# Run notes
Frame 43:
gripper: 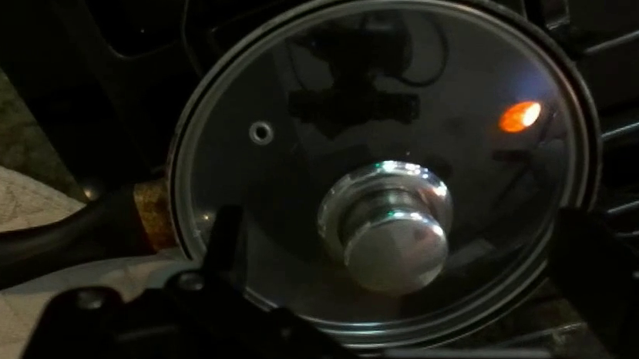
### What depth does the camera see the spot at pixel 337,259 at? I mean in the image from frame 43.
259 mm

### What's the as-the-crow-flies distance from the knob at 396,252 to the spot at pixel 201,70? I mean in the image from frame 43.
125 mm

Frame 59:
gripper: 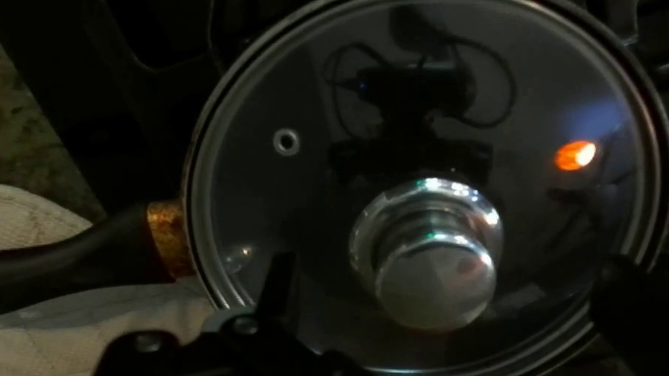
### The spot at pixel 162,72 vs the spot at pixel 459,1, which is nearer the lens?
The spot at pixel 459,1

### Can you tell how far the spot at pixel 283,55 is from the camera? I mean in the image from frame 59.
202 mm

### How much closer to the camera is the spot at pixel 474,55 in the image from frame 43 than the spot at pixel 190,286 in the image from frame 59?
104 mm

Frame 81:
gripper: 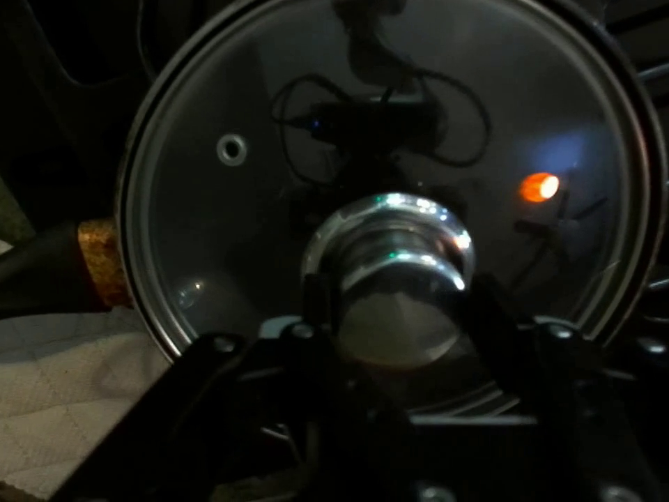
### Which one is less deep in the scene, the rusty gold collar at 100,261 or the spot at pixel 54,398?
The rusty gold collar at 100,261

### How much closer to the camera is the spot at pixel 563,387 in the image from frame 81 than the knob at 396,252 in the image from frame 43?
138 mm

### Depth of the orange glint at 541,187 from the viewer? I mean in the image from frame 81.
189 mm

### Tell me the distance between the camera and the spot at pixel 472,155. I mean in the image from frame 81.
182 mm

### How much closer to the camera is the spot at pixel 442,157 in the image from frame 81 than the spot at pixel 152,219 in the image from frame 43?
80 mm

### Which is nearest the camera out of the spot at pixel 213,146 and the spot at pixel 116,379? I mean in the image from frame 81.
The spot at pixel 213,146

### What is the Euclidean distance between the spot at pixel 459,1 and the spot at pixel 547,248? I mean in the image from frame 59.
114 mm

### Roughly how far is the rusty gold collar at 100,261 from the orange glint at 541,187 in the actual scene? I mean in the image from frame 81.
165 mm

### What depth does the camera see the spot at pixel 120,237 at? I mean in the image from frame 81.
184 mm

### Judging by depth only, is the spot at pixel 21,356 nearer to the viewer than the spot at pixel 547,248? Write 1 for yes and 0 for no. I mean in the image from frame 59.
0

